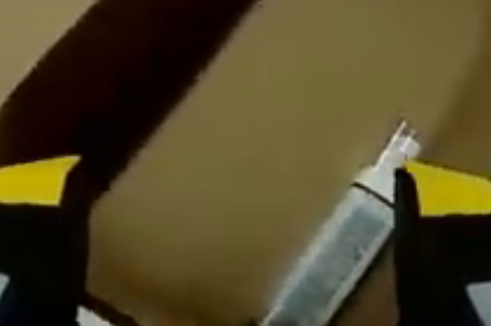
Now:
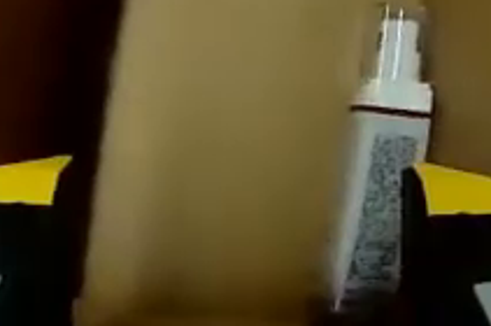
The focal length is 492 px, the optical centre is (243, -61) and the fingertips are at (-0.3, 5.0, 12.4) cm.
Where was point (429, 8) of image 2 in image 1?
[435, 144]
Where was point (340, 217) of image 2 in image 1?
[300, 257]
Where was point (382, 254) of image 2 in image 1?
[318, 299]
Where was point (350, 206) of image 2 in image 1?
[311, 252]
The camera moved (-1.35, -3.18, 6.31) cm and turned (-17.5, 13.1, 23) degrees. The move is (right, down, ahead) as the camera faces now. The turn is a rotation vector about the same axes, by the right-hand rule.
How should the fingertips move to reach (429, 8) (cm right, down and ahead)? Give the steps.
Match in image 1: (435, 144)
Lens distortion: too large to triangulate
Depth ≈ 19.3 cm
Right of the camera ≈ 7.7 cm
Down from the camera ≈ 2.8 cm
Offset = (right, down, depth) − fingertips = (7.7, 2.8, 19.3) − (-0.3, 5.0, 12.4) = (8.0, -2.2, 6.9) cm
Between the fingers? no
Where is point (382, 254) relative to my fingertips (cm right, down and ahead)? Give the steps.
Match in image 1: (318, 299)
Lens distortion: noticeable, but triangulation still works here
Without the rotation = (318, 299) rotated by (17.5, -13.1, -23) degrees = (290, 75)
Disparity in y = 75 − 254 = -179 px
Pixels from centre = 75 − (-61) = 136 px
Depth = (focal length × move down − pixels from centre × move ahead) ÷ disparity = (492 × (-3.18) − 136 × 6.31) ÷ (-179) = (-1564.56 − 858.16) ÷ (-179) = -2422.72 ÷ (-179) = 13.5 cm
Right of the camera ≈ 4.6 cm
Down from the camera ≈ 10.5 cm
Offset = (right, down, depth) − fingertips = (4.6, 10.5, 13.5) − (-0.3, 5.0, 12.4) = (4.9, 5.5, 1.1) cm
Between the fingers? no
